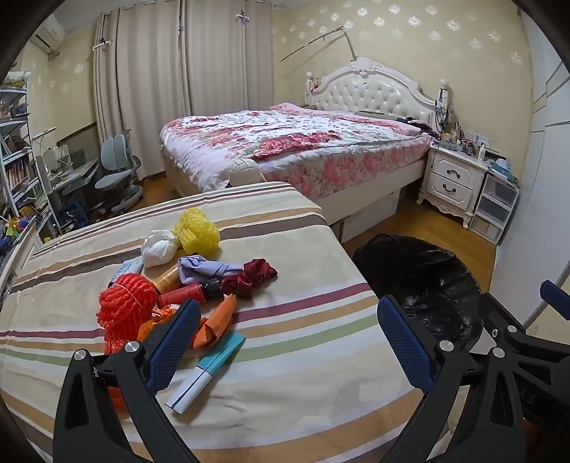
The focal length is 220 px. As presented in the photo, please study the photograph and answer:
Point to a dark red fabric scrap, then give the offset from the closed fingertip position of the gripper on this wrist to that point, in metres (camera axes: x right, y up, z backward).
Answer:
(249,280), offset (-0.039, -0.006, -0.086)

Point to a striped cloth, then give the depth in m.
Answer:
(303, 338), 0.181 m

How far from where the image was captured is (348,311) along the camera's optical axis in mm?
204

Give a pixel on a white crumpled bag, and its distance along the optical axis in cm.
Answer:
[159, 247], 24.5 cm

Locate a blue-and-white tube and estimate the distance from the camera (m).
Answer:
(207,370), 0.142 m

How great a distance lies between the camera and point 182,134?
1217 mm

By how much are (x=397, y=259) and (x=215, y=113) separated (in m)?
2.924

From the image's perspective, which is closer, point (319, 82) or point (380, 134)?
point (380, 134)

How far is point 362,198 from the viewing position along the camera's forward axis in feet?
3.595

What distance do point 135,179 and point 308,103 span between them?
2509 mm

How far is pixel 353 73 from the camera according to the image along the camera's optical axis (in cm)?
189.7

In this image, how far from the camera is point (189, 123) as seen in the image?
157.1 centimetres

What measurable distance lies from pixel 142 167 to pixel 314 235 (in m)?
2.829

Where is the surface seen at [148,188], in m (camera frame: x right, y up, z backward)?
(-1.688, 0.620, -2.205)

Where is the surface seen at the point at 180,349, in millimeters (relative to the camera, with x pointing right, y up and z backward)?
(-46, -47, -77)

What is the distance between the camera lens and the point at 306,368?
15.7 centimetres

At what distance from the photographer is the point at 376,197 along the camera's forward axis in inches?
47.03

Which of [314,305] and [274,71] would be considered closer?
[314,305]

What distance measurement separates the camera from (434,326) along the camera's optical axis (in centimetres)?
32.1

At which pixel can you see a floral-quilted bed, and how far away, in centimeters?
(285, 142), 74.9 centimeters

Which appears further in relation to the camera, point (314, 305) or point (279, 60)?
point (279, 60)

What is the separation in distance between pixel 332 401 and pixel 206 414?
9.8 centimetres
